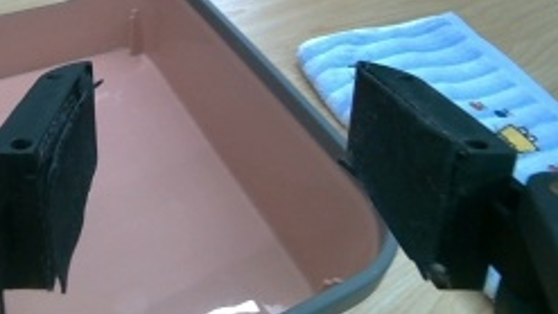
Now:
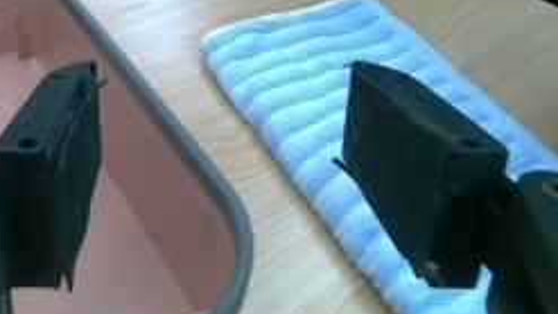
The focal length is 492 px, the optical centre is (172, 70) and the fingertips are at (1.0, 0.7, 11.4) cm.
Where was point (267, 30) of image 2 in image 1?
[360, 43]
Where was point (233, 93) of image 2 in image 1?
[331, 98]
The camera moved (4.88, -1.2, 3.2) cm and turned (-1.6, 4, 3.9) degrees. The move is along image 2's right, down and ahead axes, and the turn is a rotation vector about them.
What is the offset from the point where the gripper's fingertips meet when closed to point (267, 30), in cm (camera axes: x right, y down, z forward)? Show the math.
Same point in image 1: (360, 43)
Lens distortion: small
With the camera's turn undone = (360, 43) rotated by (1.6, -4, -3.9) degrees = (319, 19)
Disparity in x = 319 - 267 = 52 px
Pixels from centre = 319 - 172 = 147 px
Depth = (focal length * move right - pixels from centre * move ahead) / disparity = (492 * 4.88 - 147 * 3.2) / 52 = (2400.96 - 470.4) / 52 = 1930.56 / 52 = 37.1 cm
Right of the camera = (x - centre x) * depth / focal length = (267 - 172) * 37.1 / 492 = 7.2 cm
Down from the camera = (y - centre y) * depth / focal length = (30 - 70) * 37.1 / 492 = -3.0 cm
Offset = (right, down, depth) - fingertips = (7.2, -3.0, 37.1) - (1.0, 0.7, 11.4) = (6.2, -3.7, 25.7) cm
Would the fingertips close on that exact spot? no
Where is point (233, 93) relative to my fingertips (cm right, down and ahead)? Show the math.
Same point in image 1: (331, 98)
Lens distortion: small
With the camera's turn undone = (331, 98) rotated by (1.6, -4, -3.9) degrees = (295, 74)
Disparity in x = 295 - 233 = 62 px
Pixels from centre = 295 - 172 = 123 px
Depth = (focal length * move right - pixels from centre * move ahead) / disparity = (492 * 4.88 - 123 * 3.2) / 62 = (2400.96 - 393.6) / 62 = 2007.36 / 62 = 32.4 cm
Right of the camera = (x - centre x) * depth / focal length = (233 - 172) * 32.4 / 492 = 4.0 cm
Down from the camera = (y - centre y) * depth / focal length = (93 - 70) * 32.4 / 492 = 1.5 cm
Offset = (right, down, depth) - fingertips = (4.0, 1.5, 32.4) - (1.0, 0.7, 11.4) = (3.0, 0.8, 21.0) cm
Would the fingertips close on that exact spot? no
